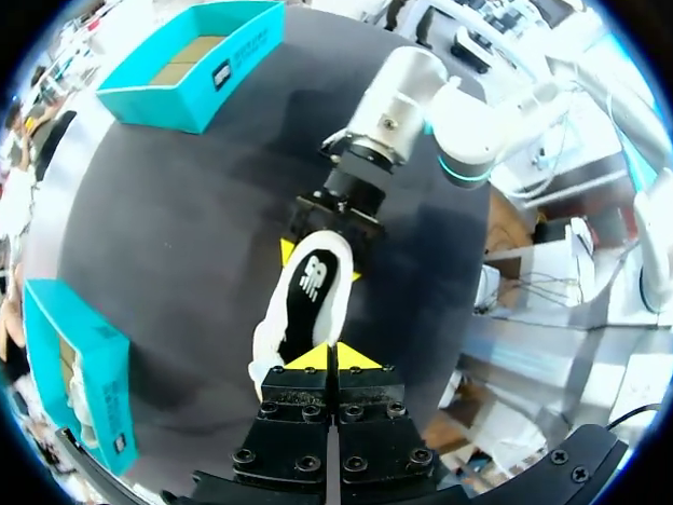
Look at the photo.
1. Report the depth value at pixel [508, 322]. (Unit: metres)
Depth: 0.594 meters.
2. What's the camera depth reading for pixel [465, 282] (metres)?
Depth: 0.418 meters.
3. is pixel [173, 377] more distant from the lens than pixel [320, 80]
no
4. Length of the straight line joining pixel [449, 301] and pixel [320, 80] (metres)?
Best guess: 0.545 meters.
